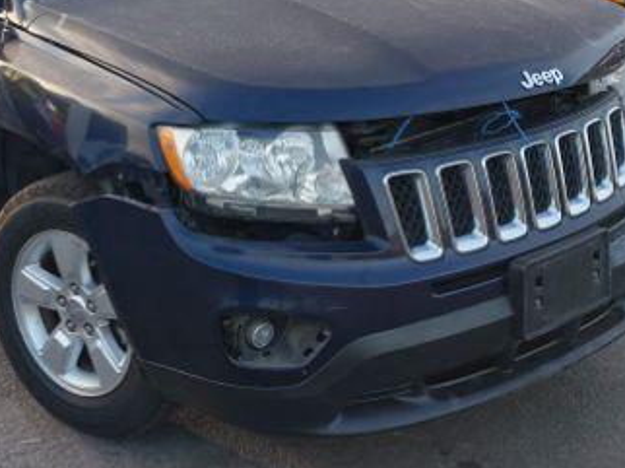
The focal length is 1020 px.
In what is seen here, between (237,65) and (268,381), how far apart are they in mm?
761

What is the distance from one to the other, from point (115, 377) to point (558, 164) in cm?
132

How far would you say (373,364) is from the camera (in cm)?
237

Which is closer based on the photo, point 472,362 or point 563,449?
point 472,362

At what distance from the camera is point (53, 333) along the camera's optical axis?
9.82 feet

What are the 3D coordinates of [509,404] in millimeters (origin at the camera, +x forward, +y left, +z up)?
(3228, -603, -523)

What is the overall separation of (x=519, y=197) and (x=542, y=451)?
85 centimetres

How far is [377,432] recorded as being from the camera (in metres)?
2.47

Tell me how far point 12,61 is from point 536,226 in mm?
1563

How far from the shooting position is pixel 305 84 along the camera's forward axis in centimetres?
237

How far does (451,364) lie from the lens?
2.47 metres

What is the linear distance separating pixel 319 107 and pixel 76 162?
2.33 ft

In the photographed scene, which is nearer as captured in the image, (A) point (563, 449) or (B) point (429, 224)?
(B) point (429, 224)

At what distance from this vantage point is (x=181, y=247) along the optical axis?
93.7 inches

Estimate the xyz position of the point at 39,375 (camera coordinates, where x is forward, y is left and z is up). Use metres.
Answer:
(3.04, 0.82, -0.43)

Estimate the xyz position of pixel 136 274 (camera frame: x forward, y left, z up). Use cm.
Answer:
(249, 43, -10)

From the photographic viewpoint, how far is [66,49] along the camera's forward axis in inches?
109

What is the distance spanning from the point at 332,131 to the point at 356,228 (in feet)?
0.76

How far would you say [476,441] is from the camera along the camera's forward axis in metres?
3.04

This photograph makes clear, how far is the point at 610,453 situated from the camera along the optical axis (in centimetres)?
299
